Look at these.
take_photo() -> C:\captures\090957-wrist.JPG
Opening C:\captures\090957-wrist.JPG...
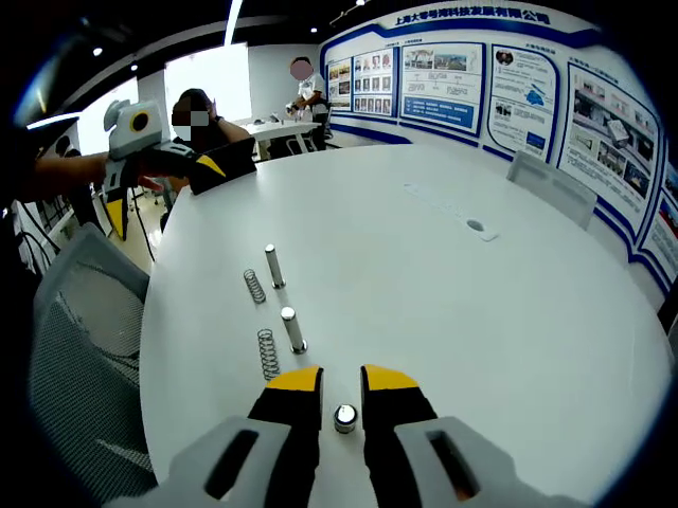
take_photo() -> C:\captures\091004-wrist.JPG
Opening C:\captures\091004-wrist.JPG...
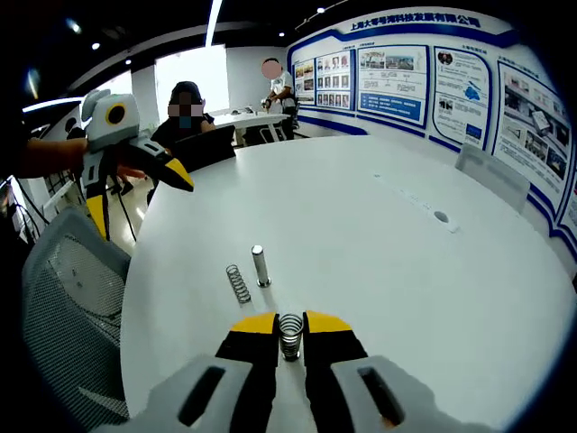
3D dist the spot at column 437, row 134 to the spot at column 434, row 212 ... 6.4 feet
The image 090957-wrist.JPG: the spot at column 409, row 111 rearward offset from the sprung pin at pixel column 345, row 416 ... 7.1 feet
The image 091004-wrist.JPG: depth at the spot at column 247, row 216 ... 1.1 feet
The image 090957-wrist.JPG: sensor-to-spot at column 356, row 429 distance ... 0.5 feet
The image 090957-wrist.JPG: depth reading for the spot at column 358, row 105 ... 10.0 feet
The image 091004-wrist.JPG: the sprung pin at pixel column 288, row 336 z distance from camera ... 0.3 feet
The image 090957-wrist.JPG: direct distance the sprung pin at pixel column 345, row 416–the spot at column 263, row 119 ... 16.0 feet
